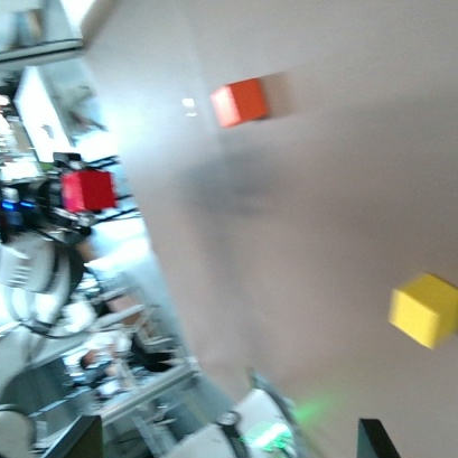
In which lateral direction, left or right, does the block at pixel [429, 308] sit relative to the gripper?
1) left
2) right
2
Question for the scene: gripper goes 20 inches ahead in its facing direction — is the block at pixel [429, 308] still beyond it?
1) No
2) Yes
1
